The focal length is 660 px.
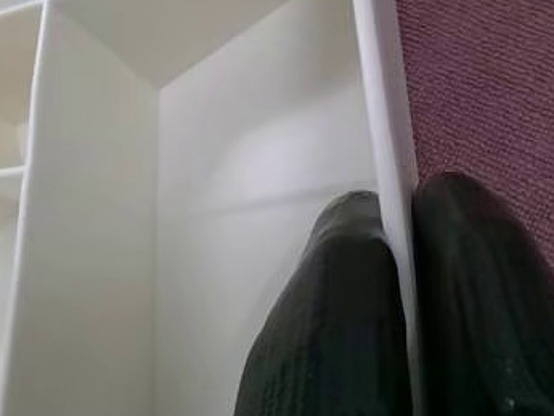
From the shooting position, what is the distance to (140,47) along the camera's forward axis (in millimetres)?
143

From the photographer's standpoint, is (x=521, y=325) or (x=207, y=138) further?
(x=207, y=138)

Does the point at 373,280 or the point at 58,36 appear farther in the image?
the point at 58,36

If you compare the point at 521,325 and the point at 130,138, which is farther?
the point at 130,138

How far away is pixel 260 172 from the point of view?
0.443ft

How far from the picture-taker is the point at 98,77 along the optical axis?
0.459 ft

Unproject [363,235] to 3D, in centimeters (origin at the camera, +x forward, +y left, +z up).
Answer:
(7.6, -1.0, -0.3)

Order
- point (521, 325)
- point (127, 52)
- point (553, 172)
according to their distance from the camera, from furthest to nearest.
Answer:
1. point (127, 52)
2. point (553, 172)
3. point (521, 325)

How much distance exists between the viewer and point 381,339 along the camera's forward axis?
0.208 feet

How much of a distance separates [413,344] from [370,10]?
0.05m

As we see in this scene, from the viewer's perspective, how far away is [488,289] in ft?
0.21

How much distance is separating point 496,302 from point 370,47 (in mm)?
44

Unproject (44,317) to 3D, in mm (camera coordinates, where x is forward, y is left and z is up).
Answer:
(112, 37, -17)

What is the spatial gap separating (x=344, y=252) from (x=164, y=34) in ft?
0.28

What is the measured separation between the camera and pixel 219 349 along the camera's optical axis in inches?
4.94

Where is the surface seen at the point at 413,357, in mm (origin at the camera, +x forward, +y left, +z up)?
(74, -15, -16)

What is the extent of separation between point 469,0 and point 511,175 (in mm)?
38

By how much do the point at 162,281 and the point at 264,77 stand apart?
47 mm

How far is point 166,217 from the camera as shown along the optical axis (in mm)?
143

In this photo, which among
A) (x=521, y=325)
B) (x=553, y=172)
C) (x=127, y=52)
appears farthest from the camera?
(x=127, y=52)

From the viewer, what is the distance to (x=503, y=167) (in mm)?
111

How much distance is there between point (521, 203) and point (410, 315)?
0.04 m

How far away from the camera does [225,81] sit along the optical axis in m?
0.14
